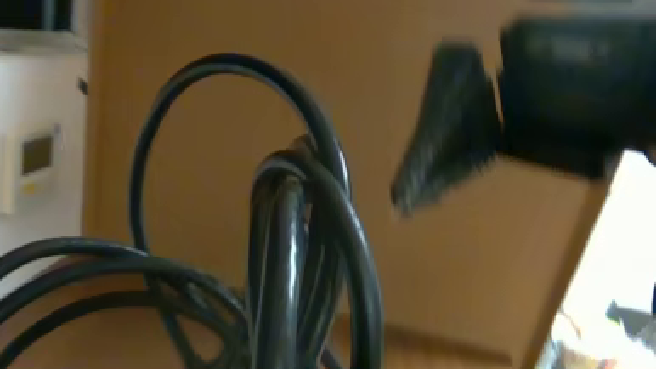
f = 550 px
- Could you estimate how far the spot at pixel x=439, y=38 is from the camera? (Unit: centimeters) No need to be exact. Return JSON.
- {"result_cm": 85}
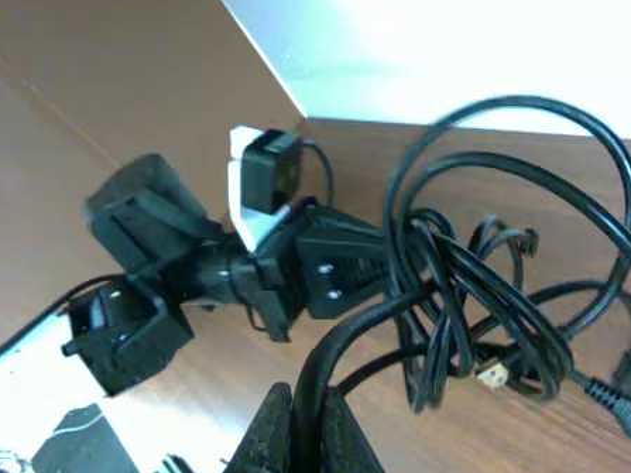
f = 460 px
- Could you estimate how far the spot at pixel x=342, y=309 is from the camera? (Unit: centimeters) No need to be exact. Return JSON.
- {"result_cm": 31}
